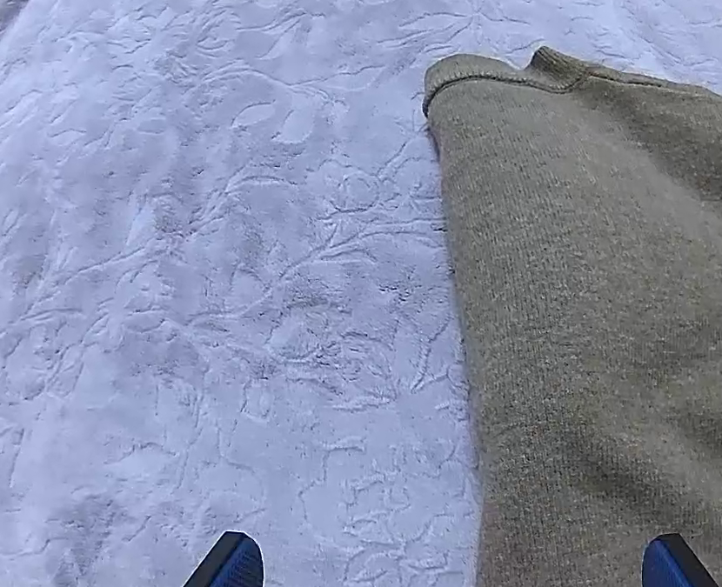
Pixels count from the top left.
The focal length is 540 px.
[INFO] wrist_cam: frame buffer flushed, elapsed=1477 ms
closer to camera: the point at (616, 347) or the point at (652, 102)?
The point at (616, 347)
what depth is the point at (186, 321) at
29.5 centimeters
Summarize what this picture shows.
An olive-brown knitted item lies on a pale floral-textured fabric, seen from above with two gripper tips at the bottom edge.
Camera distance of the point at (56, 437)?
27.6 centimeters
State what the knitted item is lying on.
The knitted item is lying on a pale, soft-looking fabric with a raised floral pattern.
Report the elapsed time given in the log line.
1477 ms
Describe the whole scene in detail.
A pale, lavender-white fabric with a raised pattern of flowers and leafy stems covers most of the view. A folded olive-brown knitted item, which looks like a garment, lies on it at the right side. The dark and blue tips of a gripper poke in at the bottom edge.
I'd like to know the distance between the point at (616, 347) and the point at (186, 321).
22.4 centimeters
